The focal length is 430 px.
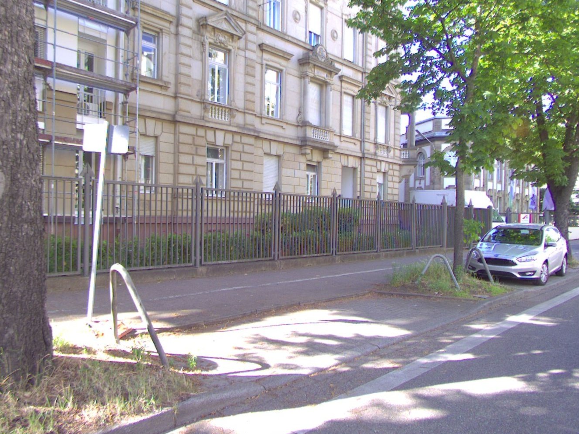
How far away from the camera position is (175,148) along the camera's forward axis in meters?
15.8

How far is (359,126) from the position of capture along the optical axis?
975 inches

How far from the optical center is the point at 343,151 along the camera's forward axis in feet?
77.2

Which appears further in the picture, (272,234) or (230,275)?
(272,234)

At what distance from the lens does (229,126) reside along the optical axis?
17.4 metres

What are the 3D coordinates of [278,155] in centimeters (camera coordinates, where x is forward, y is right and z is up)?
(2028, -51, 273)

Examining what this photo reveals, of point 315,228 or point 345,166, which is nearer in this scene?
point 315,228

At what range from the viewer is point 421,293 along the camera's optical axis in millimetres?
8880

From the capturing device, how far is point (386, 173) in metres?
27.0

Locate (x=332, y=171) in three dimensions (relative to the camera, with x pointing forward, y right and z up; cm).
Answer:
(2301, 221, 227)

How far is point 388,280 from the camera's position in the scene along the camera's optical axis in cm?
1023

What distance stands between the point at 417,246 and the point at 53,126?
13681 millimetres

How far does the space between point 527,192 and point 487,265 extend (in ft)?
134

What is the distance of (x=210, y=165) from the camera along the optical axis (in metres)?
17.7

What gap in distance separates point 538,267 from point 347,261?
187 inches

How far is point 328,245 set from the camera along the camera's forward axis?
13.8 m

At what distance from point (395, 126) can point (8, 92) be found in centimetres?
2639

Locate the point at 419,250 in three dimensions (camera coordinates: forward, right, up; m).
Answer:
(17.20, 4.93, -1.25)

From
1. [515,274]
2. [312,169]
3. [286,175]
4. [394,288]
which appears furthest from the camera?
[312,169]

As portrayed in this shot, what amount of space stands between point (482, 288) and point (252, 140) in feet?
37.9

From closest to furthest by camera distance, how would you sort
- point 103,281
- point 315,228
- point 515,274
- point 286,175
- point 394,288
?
point 103,281 < point 394,288 < point 515,274 < point 315,228 < point 286,175

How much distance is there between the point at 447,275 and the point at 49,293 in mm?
8199

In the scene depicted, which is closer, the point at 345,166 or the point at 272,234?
the point at 272,234
